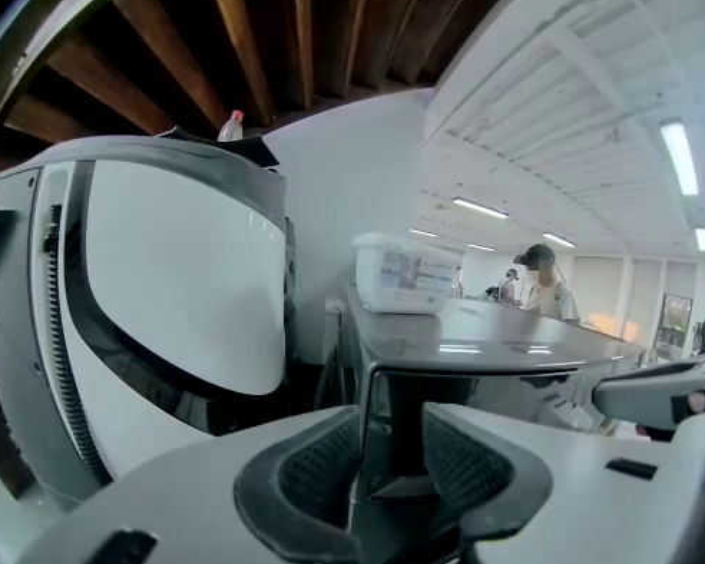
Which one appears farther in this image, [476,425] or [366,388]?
[366,388]

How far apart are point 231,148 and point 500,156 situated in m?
3.153

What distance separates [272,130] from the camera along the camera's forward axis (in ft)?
4.243

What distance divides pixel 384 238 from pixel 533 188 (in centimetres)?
377.8

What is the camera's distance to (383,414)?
12.7 cm

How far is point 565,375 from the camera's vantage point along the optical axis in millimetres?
124

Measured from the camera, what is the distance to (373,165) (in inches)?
58.84

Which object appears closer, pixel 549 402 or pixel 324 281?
pixel 549 402

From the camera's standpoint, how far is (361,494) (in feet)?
0.409

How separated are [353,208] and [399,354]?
148.4 centimetres

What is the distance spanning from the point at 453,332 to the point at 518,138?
284.5cm

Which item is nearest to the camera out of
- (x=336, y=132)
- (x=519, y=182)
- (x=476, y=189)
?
(x=336, y=132)

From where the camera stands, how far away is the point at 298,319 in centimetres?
153.7

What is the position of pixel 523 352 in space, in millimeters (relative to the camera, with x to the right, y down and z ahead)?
(154, 62, 151)

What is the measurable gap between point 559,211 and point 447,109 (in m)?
3.300

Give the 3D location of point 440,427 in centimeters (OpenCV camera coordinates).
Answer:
(4.0, 6.9, 8.2)

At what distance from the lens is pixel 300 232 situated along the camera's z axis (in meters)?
1.462

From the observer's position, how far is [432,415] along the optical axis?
8.8 centimetres

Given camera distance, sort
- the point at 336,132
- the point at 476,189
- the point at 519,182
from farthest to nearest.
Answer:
the point at 476,189 → the point at 519,182 → the point at 336,132

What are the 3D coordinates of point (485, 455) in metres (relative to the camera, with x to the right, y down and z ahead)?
(0.047, 0.064, 0.054)

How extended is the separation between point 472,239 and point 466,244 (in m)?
0.200

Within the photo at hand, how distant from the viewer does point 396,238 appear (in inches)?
10.36

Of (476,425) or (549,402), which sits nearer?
(476,425)
